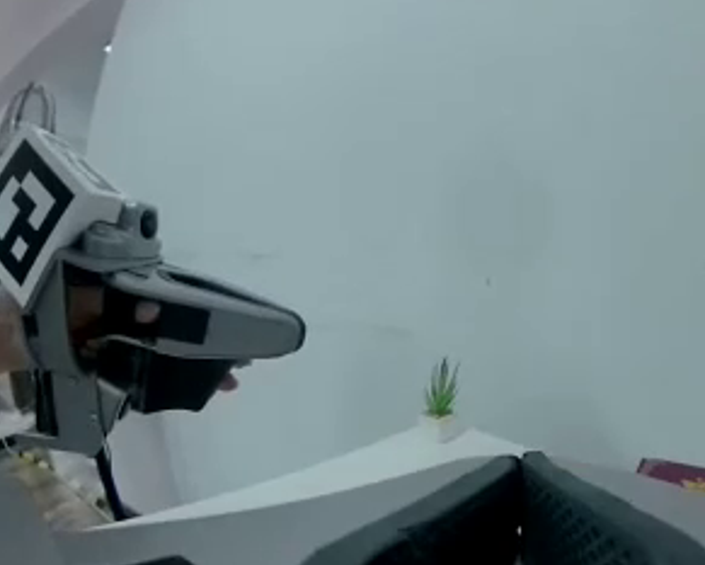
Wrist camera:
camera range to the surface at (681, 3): 49.4 cm
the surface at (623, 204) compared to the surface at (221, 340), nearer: The surface at (221, 340)
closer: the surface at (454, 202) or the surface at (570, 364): The surface at (570, 364)
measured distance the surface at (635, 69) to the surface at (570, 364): 70.9 cm
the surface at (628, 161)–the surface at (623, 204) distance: 10.1 cm
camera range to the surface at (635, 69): 57.1 cm
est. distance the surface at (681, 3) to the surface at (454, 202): 77.8 cm
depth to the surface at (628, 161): 59.6 cm
